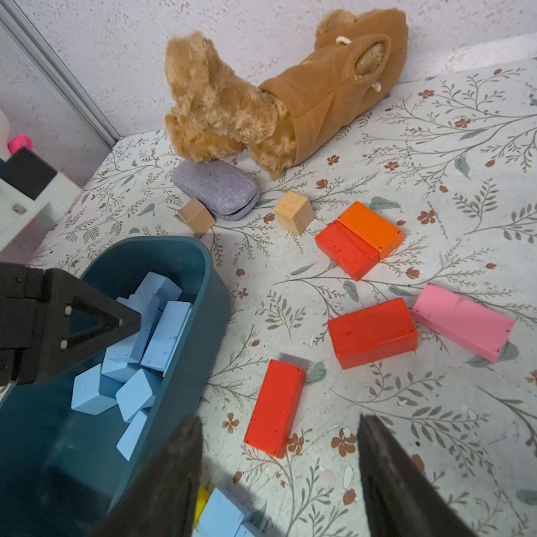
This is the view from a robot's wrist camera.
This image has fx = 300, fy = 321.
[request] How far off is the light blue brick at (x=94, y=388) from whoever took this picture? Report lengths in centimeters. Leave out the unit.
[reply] 27.6
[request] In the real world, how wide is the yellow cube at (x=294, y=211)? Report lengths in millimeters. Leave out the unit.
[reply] 39
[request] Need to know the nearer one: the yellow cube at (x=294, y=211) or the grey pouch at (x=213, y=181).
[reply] yellow cube
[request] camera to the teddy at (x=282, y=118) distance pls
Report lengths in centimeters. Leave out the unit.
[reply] 32.8
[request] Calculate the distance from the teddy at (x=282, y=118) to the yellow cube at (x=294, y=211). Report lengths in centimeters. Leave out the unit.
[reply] 9.8
